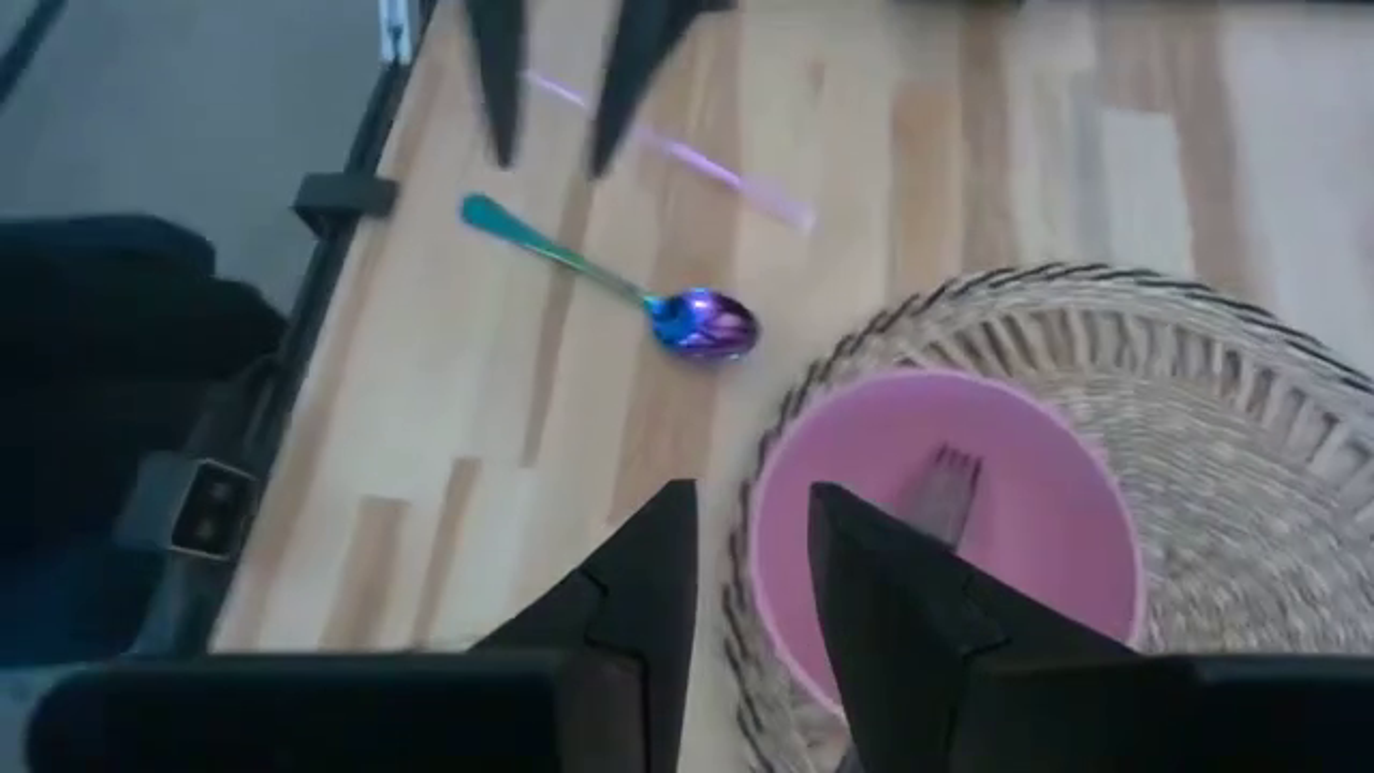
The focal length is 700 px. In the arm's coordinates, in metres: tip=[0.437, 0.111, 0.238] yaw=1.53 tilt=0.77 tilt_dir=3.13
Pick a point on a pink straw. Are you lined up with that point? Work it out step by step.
Pink straw: at (765, 196)
Going straight down, the gripper lands at: (726, 630)
Gap right in the image ≈ 0.029 m
Gap up in the image ≈ 0.250 m
Image right, in the arm's axes = (cos(yaw), sin(yaw)) = (cos(1.53), sin(1.53)) = (0.041, 0.999)
Image up, in the arm's axes = (-sin(yaw), cos(yaw)) = (-0.999, 0.041)
Move = gap right * image right + gap up * image up = 0.029 * (0.041, 0.999) + 0.250 * (-0.999, 0.041) = (-0.249, 0.039) m
Target = tip + move = (0.437, 0.111) + (-0.249, 0.039) = (0.188, 0.150) m
Length of the move = sqrt((-0.249)^2 + 0.039^2) = 0.252 m
Lined up (within 0.02 m)? 0.252 >= 0.02, so no
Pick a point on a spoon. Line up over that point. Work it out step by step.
Spoon: at (703, 323)
Going straight down, the gripper lands at: (726, 630)
Gap right in the image ≈ -0.010 m
Gap up in the image ≈ 0.154 m
Image right, in the arm's axes = (cos(yaw), sin(yaw)) = (cos(1.53), sin(1.53)) = (0.041, 0.999)
Image up, in the arm's axes = (-sin(yaw), cos(yaw)) = (-0.999, 0.041)
Move = gap right * image right + gap up * image up = -0.010 * (0.041, 0.999) + 0.154 * (-0.999, 0.041) = (-0.154, -0.004) m
Target = tip + move = (0.437, 0.111) + (-0.154, -0.004) = (0.283, 0.107) m
Length of the move = sqrt((-0.154)^2 + (-0.004)^2) = 0.154 m
Already lined up (within 0.02 m)? 0.154 >= 0.02, so no
